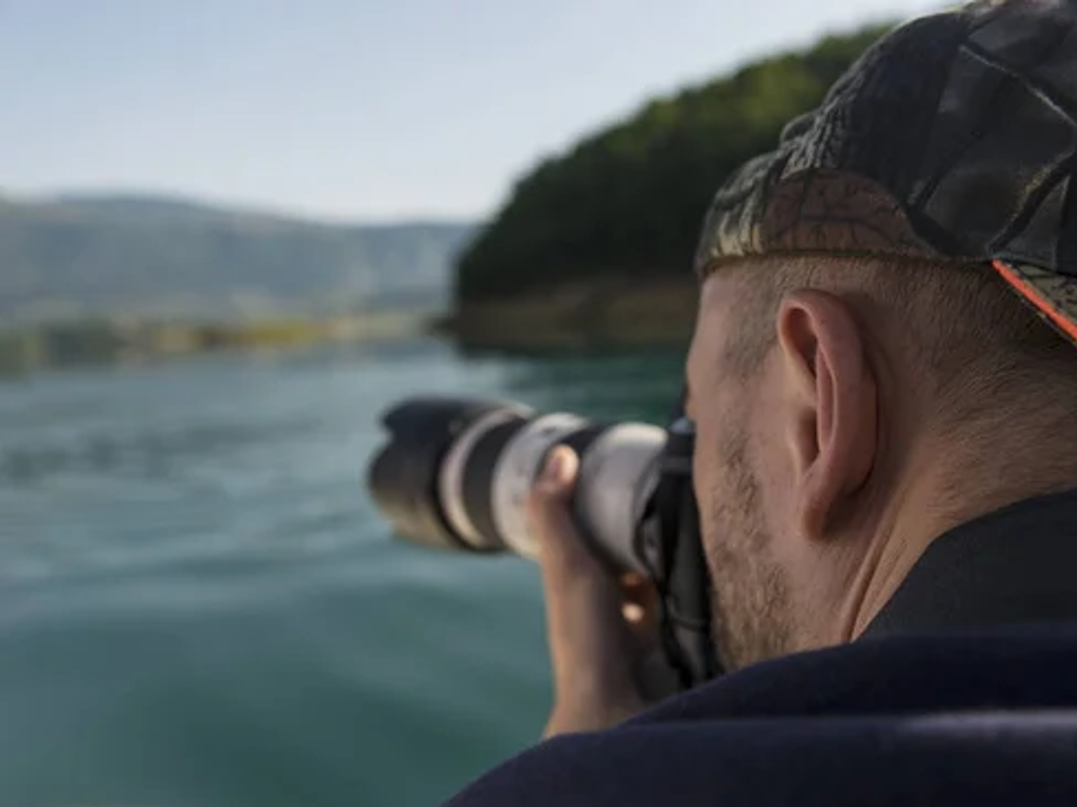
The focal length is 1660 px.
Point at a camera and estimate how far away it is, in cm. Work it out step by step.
Pixel: (612, 499)
Edges: (382, 424), (705, 561)
Size in the image = sqrt((705 - 382)**2 + (561 - 424)**2) = 351 px
Real size ~ 15.0 cm
Distance = focal length * real size / size in the image = 1660 * 15.0 / 351 = 70.9 cm
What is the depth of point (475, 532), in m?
0.73
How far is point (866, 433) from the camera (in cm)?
45.4
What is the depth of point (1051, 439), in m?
0.42
